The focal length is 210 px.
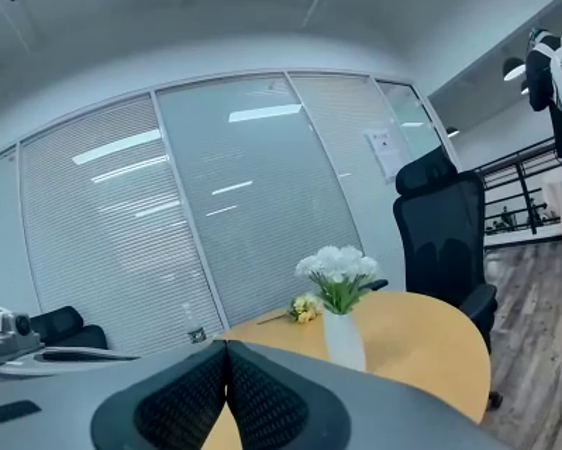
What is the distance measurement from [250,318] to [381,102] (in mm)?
2429

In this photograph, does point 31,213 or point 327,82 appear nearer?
point 31,213

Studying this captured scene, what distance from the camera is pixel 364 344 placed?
576 millimetres

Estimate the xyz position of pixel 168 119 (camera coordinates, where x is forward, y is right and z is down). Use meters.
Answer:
(1.229, -0.730, -0.740)

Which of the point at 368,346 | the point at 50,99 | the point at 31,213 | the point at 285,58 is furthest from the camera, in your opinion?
the point at 285,58

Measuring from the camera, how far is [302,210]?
1473 mm

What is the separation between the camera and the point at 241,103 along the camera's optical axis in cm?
146.3

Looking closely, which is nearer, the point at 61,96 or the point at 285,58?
the point at 61,96

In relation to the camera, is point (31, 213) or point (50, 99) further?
point (50, 99)

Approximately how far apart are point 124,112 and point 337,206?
167.2cm

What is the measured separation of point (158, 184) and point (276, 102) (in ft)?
3.647

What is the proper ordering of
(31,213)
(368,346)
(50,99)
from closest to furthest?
(368,346) → (31,213) → (50,99)

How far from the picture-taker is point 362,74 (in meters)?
2.108

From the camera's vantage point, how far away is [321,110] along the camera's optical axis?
5.724 feet

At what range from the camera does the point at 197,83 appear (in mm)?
1365

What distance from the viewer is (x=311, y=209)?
1.504m

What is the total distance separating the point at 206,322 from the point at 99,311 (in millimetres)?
644

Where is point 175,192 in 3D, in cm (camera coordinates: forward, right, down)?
(116.4, -62.6, -20.3)

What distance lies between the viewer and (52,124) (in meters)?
0.887

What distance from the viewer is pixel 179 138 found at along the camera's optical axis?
4.050 ft

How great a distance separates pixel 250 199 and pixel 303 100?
40.29 inches

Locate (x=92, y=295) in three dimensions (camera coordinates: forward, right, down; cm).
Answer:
(86.6, -105.3, 40.8)

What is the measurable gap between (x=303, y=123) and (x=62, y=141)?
1.796 m
